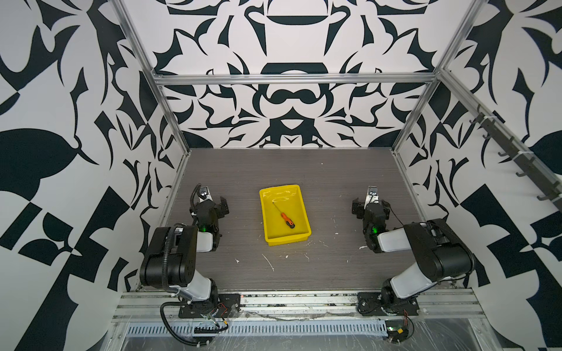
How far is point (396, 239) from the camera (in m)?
0.623
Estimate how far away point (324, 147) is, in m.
1.281
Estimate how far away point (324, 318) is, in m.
0.729
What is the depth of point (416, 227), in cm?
51.9
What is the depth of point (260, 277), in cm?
82.4
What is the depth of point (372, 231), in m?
0.749
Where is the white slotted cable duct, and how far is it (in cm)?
(357, 328), 71.6 cm
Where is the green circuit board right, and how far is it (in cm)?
(397, 332), 71.3 cm
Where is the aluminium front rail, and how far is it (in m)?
(461, 304), 0.765 m
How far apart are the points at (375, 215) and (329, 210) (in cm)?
26.7
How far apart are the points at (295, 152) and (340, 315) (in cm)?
78.5
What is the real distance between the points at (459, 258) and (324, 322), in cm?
46.7
